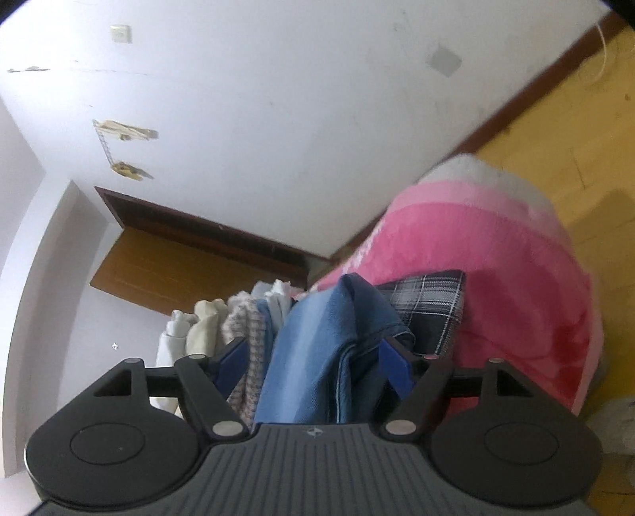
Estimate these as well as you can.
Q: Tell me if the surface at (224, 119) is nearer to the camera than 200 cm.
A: Yes
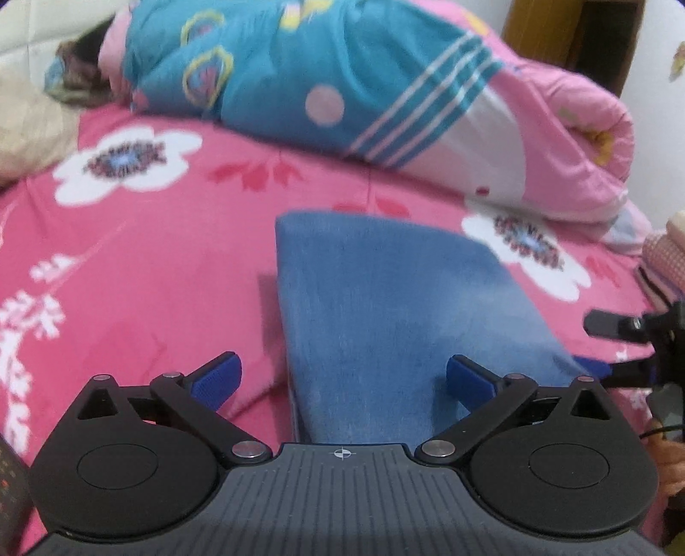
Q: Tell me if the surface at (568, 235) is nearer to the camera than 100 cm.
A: Yes
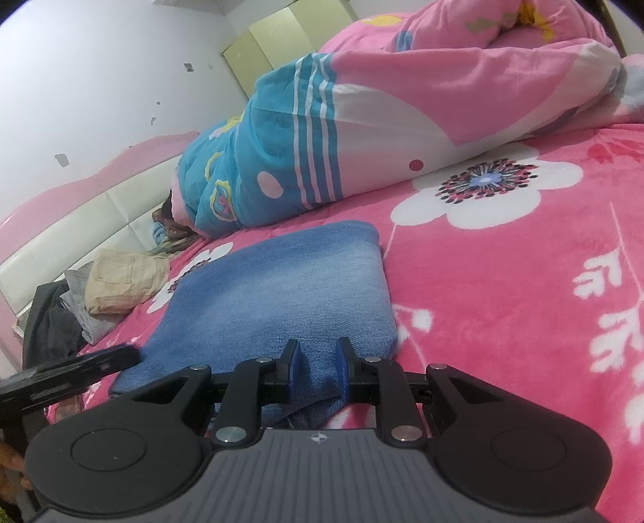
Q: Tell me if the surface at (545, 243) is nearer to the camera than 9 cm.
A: No
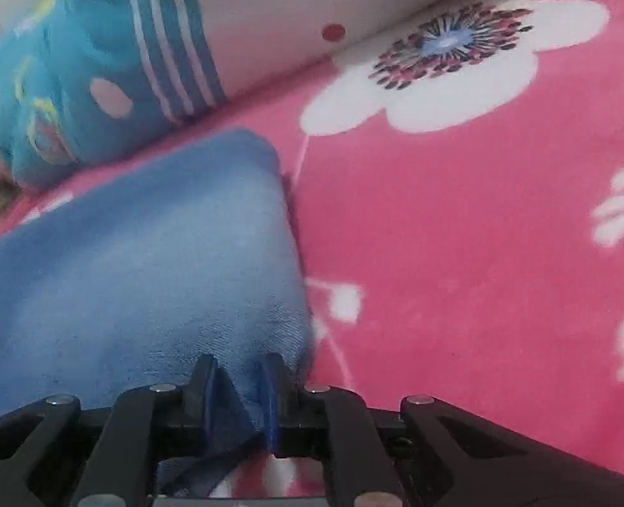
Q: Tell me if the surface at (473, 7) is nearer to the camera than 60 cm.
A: Yes
